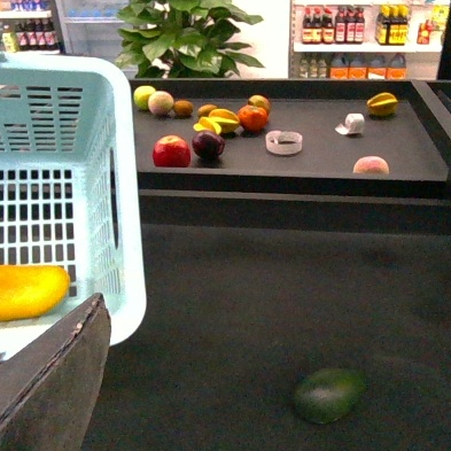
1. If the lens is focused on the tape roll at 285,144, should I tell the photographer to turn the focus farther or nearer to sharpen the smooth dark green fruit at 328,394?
nearer
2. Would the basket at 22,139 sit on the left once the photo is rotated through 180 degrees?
no
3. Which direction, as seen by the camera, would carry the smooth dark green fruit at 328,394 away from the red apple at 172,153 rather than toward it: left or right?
right
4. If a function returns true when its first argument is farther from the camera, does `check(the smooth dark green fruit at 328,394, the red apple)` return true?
no
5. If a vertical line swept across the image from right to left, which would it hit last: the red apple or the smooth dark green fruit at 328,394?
the red apple
